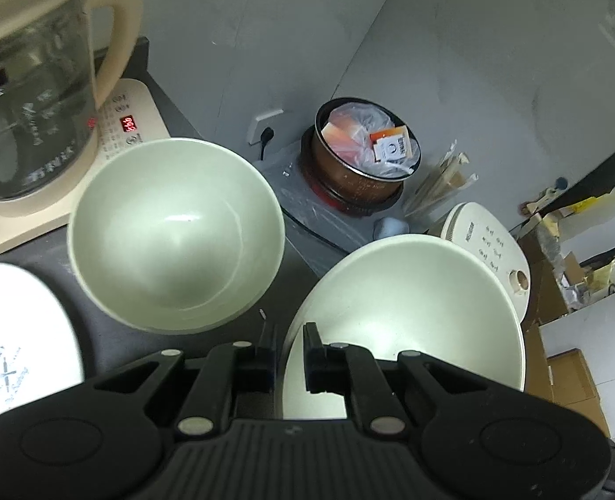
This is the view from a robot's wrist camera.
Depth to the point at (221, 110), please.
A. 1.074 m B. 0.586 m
B
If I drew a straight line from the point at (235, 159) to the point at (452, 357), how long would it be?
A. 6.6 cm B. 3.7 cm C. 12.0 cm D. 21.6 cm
D
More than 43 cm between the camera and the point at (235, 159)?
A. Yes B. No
B
